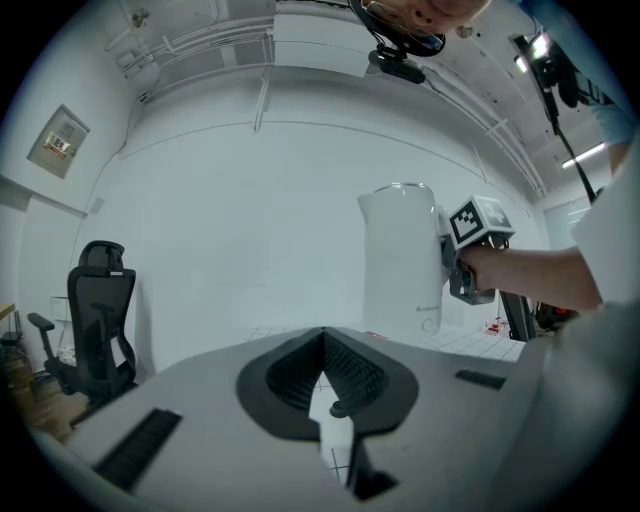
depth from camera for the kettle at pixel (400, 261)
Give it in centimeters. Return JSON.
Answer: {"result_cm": 20.7}
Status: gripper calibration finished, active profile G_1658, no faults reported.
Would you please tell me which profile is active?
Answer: G_1658
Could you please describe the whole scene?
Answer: A wide, fisheye view shows a room with white walls and pipes along the ceiling, with a dark gripper in the foreground. On the right, a person holds a white kettle using a handheld device with a black-and-white marker cube on it. A black office chair stands on the left.
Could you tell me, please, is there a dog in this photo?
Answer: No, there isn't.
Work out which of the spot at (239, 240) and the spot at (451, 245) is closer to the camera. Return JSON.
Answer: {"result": "spot at (451, 245)"}
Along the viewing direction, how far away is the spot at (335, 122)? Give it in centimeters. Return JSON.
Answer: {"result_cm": 90.0}
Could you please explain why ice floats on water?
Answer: Ice floats because water expands as it freezes, making ice less dense than liquid water.
